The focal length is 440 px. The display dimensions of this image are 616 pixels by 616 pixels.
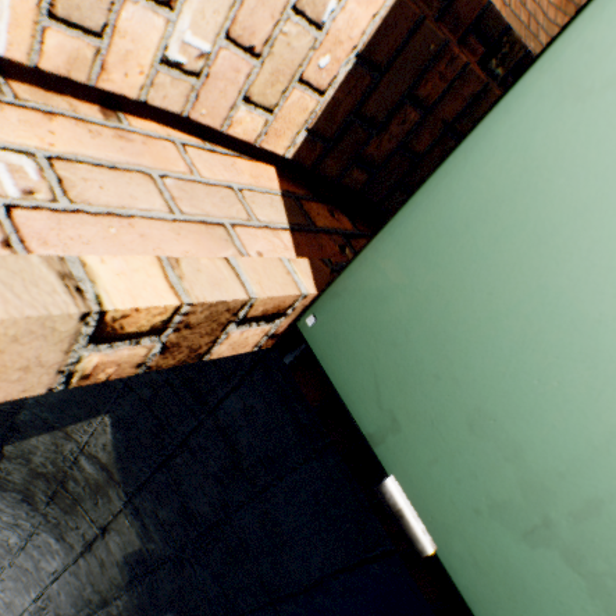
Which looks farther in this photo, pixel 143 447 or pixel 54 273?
pixel 143 447

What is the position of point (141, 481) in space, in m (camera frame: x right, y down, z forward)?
(-0.73, 0.78, 1.99)

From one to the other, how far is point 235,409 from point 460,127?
1.07 meters

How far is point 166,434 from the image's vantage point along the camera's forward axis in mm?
1782

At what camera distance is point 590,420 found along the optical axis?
0.50m

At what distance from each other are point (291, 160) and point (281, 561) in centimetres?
125

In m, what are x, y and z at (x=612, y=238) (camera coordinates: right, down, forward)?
(0.35, -0.08, 0.48)

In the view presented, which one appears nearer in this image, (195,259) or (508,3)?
(195,259)

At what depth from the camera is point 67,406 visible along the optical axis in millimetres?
2024

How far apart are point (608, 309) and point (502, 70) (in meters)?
0.78

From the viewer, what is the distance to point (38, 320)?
49 cm

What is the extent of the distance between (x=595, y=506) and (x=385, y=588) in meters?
0.86

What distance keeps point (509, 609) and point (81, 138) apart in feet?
3.13

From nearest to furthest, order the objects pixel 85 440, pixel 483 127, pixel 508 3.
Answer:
pixel 483 127 → pixel 85 440 → pixel 508 3

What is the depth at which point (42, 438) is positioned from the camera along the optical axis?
7.29 feet

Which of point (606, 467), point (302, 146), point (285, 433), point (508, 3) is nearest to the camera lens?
point (606, 467)

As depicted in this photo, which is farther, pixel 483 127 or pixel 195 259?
pixel 195 259

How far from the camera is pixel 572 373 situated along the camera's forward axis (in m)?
0.52

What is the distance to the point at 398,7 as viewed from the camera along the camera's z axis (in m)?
0.83

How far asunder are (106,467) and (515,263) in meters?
2.14

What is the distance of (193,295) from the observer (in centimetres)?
62

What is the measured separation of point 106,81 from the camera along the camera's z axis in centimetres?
75

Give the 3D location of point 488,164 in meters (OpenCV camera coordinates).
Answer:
(0.23, -0.18, 0.57)
